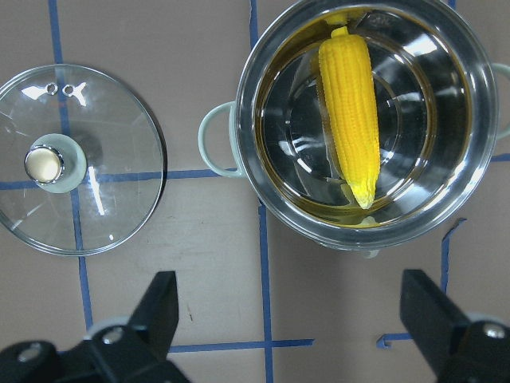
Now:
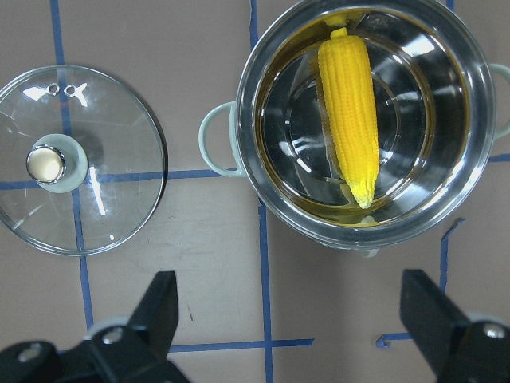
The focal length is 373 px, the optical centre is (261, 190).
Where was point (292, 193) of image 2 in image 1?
[292, 193]
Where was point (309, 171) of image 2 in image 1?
[309, 171]
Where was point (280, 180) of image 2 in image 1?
[280, 180]
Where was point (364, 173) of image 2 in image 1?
[365, 173]
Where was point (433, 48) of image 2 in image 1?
[435, 47]
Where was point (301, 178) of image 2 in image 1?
[301, 178]
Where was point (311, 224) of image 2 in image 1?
[311, 225]
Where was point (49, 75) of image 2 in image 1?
[48, 74]
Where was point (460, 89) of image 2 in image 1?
[462, 90]
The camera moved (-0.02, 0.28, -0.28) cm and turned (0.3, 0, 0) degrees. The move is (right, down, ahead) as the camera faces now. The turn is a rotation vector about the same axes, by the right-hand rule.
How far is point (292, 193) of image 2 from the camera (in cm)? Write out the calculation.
Match in image 1: (292, 193)
Lens distortion: small
Without the rotation = (292, 193) rotated by (-0.3, 0, 0) degrees = (292, 195)
Shift in y = 195 - 193 = 2 px, too small to triangulate
Estimated depth ~ 42.4 cm
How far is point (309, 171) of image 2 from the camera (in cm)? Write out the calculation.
Match in image 1: (309, 171)
Lens distortion: small
Without the rotation = (309, 171) rotated by (-0.3, 0, 0) degrees = (309, 173)
Shift in y = 173 - 171 = 2 px, too small to triangulate
Estimated depth ~ 44.2 cm
